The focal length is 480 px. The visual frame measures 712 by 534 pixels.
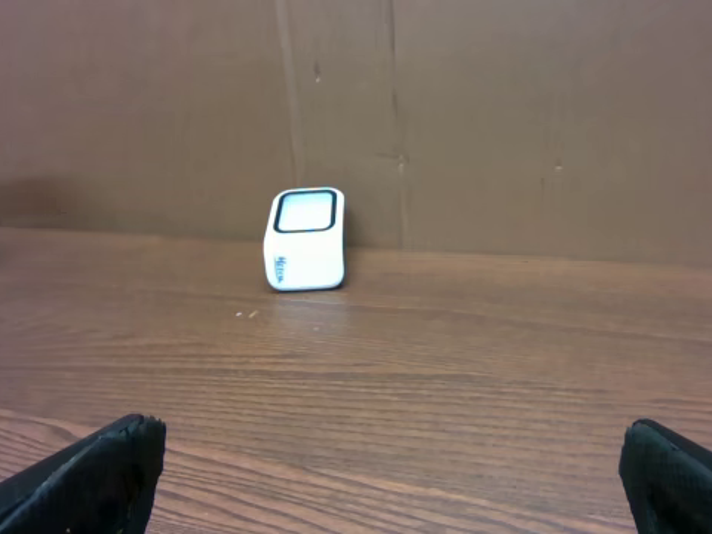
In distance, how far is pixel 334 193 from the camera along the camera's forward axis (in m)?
0.609

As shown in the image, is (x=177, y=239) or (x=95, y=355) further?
(x=177, y=239)

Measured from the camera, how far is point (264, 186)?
0.692 meters

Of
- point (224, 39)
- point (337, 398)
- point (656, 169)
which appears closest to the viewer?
point (337, 398)

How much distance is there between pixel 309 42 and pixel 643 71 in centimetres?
37.9

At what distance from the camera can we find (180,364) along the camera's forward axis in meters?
0.454

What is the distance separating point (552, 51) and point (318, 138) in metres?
0.300

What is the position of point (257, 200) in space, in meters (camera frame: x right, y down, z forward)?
(-0.140, -0.095, 0.706)

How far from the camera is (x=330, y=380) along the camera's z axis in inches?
16.13

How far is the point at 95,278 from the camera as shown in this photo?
64.9 centimetres

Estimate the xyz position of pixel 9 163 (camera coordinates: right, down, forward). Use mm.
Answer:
(-575, -172, 841)

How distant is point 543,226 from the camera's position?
0.581 metres

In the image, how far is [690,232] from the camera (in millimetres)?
525

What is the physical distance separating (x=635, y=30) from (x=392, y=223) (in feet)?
1.148

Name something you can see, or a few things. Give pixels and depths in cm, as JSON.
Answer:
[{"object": "scanner", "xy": [307, 236], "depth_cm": 54.9}]

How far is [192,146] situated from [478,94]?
0.408 m

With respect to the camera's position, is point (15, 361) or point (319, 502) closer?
point (319, 502)

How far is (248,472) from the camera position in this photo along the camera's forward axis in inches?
12.96
